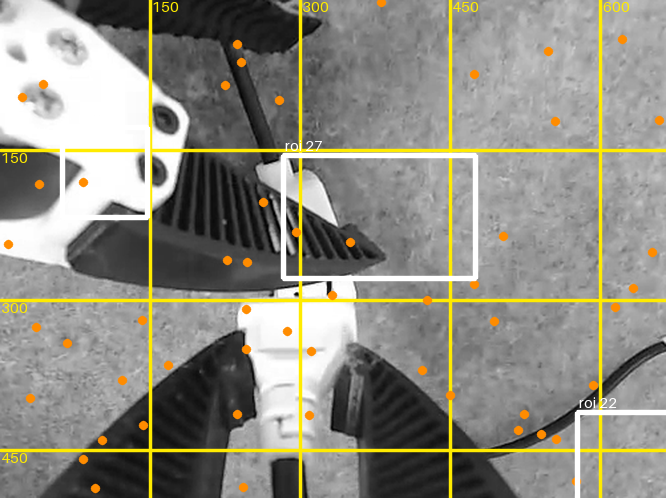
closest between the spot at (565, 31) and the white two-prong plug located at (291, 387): white two-prong plug located at (291, 387)
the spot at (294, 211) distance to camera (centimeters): 12.4
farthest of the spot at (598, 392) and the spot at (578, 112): spot at (598, 392)
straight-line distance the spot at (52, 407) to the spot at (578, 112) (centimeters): 23.1
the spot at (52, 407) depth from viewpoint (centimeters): 23.1
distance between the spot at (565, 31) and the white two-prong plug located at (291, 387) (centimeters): 17.4
